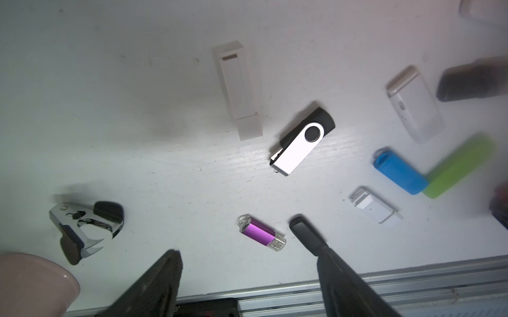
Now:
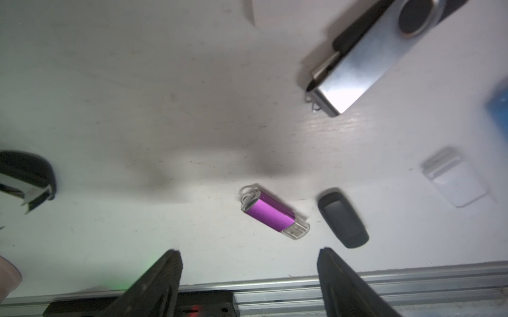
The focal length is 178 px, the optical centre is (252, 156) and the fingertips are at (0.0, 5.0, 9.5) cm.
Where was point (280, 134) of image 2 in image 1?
[259, 184]
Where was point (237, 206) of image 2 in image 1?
[237, 229]
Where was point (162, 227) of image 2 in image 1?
[186, 246]
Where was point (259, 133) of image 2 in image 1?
[247, 184]
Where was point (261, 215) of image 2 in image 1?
[252, 234]
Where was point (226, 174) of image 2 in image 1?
[228, 208]
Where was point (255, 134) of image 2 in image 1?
[245, 185]
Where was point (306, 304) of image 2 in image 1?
[298, 310]
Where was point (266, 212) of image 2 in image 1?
[255, 232]
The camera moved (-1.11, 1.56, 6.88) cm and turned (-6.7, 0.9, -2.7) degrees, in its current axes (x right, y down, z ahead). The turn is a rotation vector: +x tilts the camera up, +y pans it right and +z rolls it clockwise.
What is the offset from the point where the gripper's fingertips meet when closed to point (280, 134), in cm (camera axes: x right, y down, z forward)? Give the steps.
Match in image 1: (259, 184)
Lens distortion: small, but non-square pixels can throw off triangulation
Depth ≈ 9.1 cm
Right of the camera = (x - centre x) · depth / focal length = (280 - 252) · 9.1 / 178 = 1.4 cm
Down from the camera = (y - centre y) · depth / focal length = (134 - 156) · 9.1 / 178 = -1.1 cm
Offset = (right, down, depth) - fingertips = (1.4, -1.1, 9.1) - (0.0, 5.0, 9.5) = (1.4, -6.1, -0.4) cm
Between the fingers? no
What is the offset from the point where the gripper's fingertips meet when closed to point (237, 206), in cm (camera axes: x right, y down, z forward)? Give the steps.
Match in image 1: (237, 229)
Lens distortion: small
Corrected for the turn = (237, 229) rotated by (6.7, -0.9, 2.7) degrees = (232, 205)
Shift in x = 232 - 237 = -5 px, too small to triangulate
Depth ≈ 11.9 cm
Right of the camera = (x - centre x) · depth / focal length = (237 - 252) · 11.9 / 178 = -1.0 cm
Down from the camera = (y - centre y) · depth / focal length = (206 - 156) · 11.9 / 178 = 3.3 cm
Offset = (right, down, depth) - fingertips = (-1.0, 3.3, 11.9) - (0.0, 5.0, 9.5) = (-1.0, -1.7, 2.4) cm
Between the fingers? no
